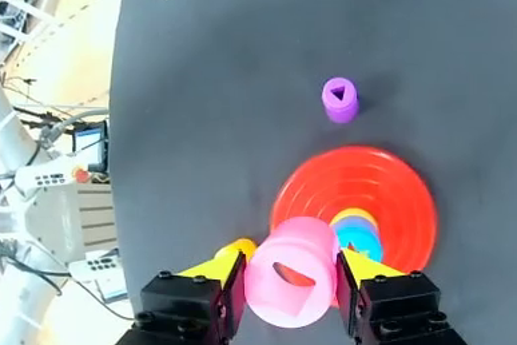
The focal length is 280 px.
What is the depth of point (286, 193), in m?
0.285
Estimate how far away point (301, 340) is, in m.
0.283
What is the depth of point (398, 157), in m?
0.286
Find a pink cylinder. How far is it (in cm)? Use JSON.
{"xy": [285, 300], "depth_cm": 8.7}
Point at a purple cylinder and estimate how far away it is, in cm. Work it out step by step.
Position in the image: (338, 92)
Opposite edges: (322, 100), (357, 100)
Apparent size = 357 - 322 = 35 px
Actual size: about 3.2 cm
Distance = focal length * actual size / apparent size = 280 * 3.2 / 35 = 25.6 cm
